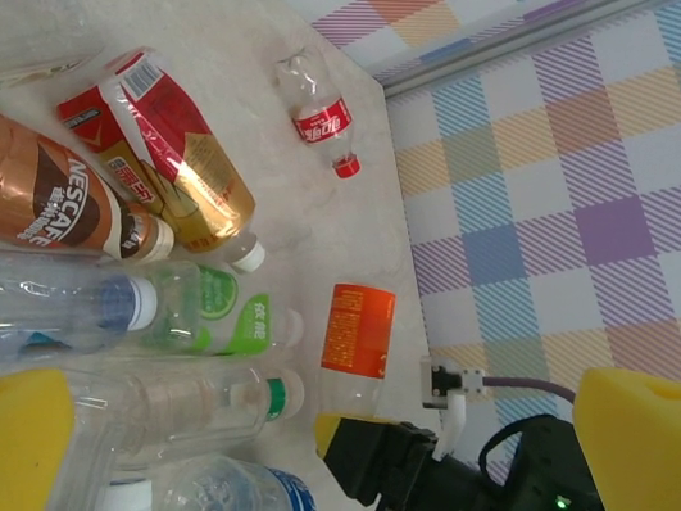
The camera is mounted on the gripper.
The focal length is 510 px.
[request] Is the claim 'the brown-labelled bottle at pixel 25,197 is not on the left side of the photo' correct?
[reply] No.
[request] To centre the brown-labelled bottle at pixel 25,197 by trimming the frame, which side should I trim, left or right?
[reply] Right.
